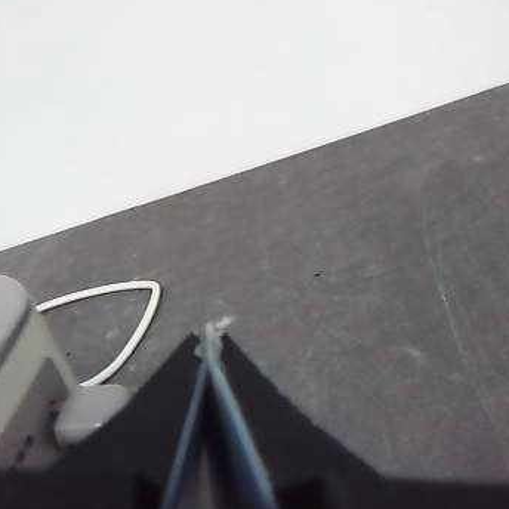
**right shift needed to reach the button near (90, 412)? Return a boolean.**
false

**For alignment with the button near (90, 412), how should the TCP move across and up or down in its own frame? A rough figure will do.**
Move 5cm to the left and 10cm down.

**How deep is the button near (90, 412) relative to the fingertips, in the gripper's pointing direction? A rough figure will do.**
Around 11cm to go.

